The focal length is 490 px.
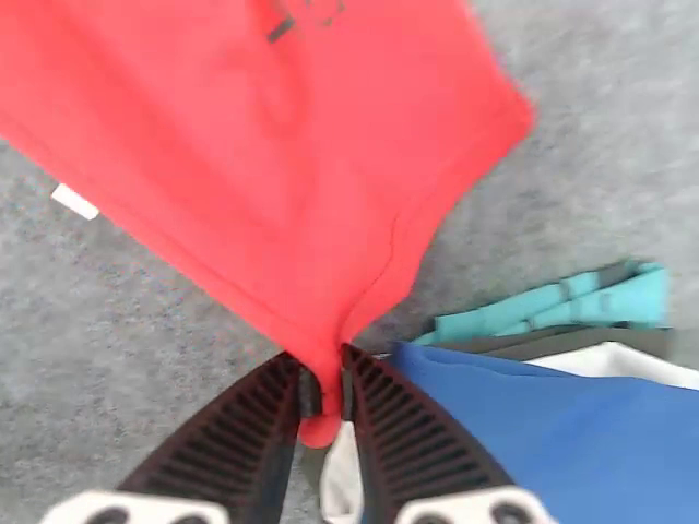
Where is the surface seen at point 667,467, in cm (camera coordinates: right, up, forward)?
(11.9, -8.0, 19.0)

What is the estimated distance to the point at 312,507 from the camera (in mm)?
238

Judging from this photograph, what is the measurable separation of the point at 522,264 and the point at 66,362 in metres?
0.19

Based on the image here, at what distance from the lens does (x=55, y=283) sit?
0.18m

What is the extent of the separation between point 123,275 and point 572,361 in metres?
0.19

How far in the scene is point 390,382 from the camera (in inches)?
4.42

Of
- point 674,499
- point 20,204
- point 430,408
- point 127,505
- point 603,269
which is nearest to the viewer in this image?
point 127,505

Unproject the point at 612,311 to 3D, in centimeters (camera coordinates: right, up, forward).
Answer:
(11.9, -2.3, 23.4)

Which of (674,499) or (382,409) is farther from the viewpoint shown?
(674,499)

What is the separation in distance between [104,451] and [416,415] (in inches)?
6.28

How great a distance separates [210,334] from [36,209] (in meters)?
0.07

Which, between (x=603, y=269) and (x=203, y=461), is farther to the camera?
(x=603, y=269)

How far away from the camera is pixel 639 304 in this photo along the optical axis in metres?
0.24

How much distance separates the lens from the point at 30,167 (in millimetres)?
163

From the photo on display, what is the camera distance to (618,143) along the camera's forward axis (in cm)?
22.3

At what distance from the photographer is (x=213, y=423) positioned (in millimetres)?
93

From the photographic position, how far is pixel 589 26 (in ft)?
0.66

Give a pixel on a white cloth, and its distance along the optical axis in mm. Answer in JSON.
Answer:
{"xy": [340, 471], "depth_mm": 189}
